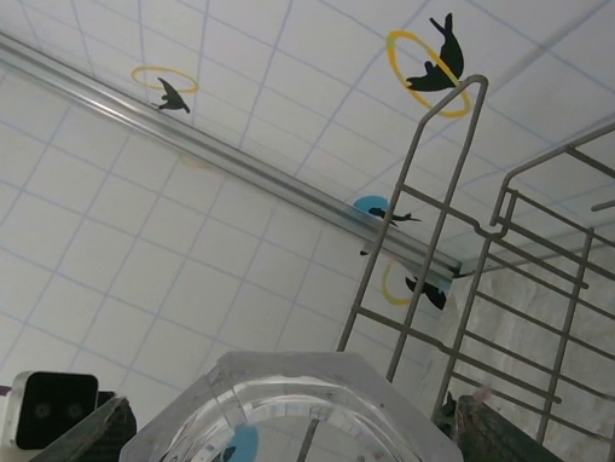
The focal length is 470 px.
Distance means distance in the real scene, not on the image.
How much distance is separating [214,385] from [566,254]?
352mm

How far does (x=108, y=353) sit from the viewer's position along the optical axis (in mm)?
619

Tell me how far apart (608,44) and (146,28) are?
425 mm

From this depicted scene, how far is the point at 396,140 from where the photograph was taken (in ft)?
1.72

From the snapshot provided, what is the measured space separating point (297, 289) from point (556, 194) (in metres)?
0.36

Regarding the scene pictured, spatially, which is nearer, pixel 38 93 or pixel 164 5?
pixel 164 5

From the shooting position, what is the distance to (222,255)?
0.69 m

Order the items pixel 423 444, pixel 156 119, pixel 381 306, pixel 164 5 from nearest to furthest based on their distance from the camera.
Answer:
1. pixel 423 444
2. pixel 164 5
3. pixel 156 119
4. pixel 381 306

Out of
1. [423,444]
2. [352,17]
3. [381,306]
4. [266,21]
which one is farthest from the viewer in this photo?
[381,306]

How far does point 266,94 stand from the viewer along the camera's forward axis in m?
0.54

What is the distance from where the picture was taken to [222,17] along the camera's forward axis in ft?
1.47

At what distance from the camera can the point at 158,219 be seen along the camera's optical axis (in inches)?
26.44

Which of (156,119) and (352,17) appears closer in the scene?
(352,17)

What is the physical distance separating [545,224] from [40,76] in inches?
26.75

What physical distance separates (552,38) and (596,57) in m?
0.03

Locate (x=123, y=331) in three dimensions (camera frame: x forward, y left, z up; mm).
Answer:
(629, 252, -138)

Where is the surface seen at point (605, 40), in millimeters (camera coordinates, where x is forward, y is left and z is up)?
(328, -199, 127)

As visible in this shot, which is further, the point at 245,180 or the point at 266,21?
the point at 245,180

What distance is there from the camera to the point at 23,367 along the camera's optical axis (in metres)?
0.59

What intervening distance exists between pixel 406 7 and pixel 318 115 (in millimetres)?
189

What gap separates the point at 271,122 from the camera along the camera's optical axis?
590 mm

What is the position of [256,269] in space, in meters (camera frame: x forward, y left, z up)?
(0.697, 0.076, -0.057)

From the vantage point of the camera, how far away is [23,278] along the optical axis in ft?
1.99
